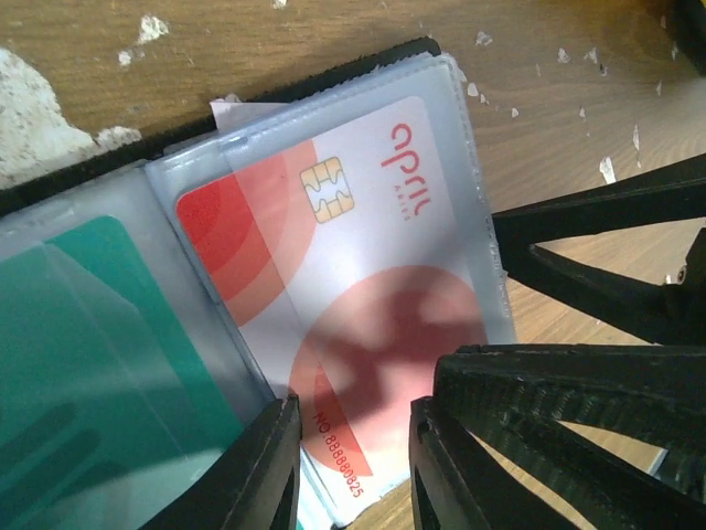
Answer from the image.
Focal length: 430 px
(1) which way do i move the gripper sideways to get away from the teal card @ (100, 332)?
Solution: right
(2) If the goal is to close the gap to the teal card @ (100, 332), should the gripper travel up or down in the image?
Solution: up
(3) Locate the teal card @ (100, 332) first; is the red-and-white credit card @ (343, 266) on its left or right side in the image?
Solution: right
